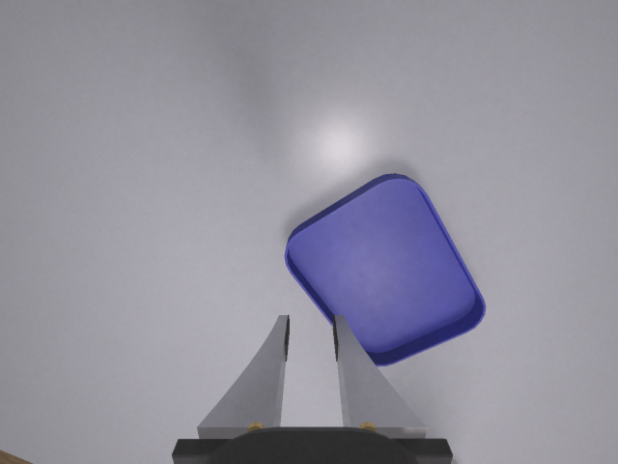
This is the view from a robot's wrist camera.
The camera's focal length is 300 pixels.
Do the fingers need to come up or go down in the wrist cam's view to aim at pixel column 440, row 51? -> Up.
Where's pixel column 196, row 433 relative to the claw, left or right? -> Left.
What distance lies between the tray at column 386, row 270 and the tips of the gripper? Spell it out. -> Twelve centimetres.
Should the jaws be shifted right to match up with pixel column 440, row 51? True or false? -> True.
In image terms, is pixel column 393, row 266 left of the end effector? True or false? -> False.
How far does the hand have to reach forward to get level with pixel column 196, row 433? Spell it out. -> Twelve centimetres.
